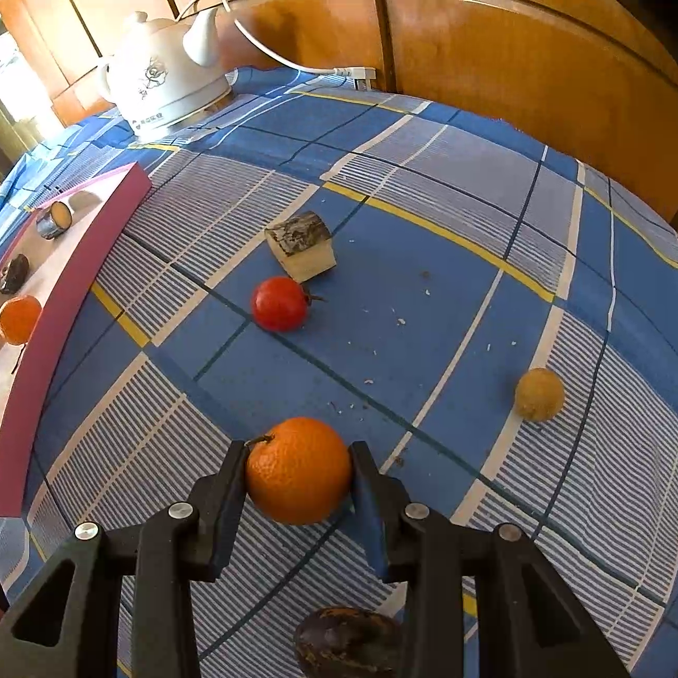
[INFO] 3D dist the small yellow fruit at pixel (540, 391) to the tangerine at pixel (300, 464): 0.102 m
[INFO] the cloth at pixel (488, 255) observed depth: 0.151 m
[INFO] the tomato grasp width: 0.027 m
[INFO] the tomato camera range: 0.140 m
